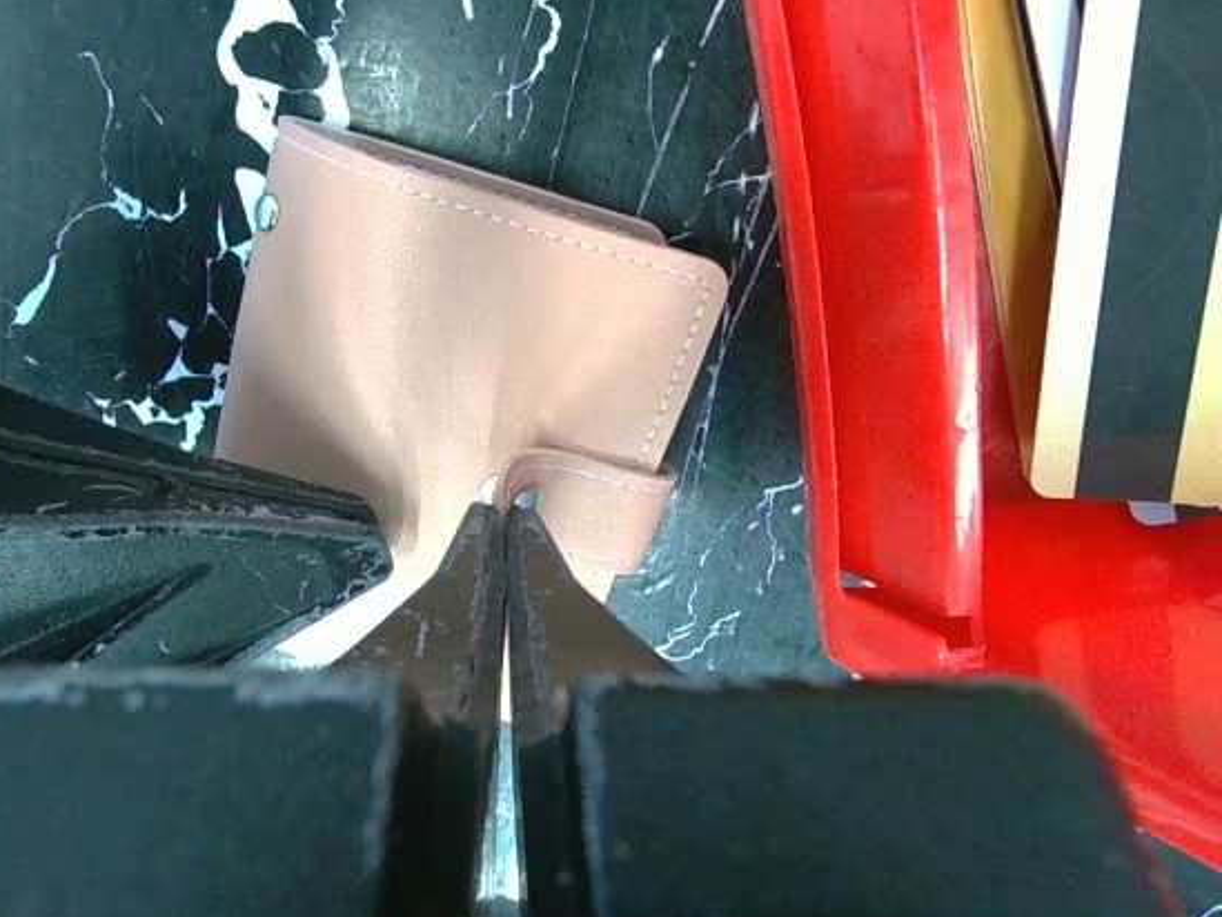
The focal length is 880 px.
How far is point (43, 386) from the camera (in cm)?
18.7
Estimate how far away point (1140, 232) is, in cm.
11.9
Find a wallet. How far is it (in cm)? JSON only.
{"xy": [461, 337], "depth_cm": 15.0}
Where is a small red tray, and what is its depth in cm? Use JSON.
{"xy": [947, 570], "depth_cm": 12.1}
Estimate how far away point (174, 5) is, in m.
0.154
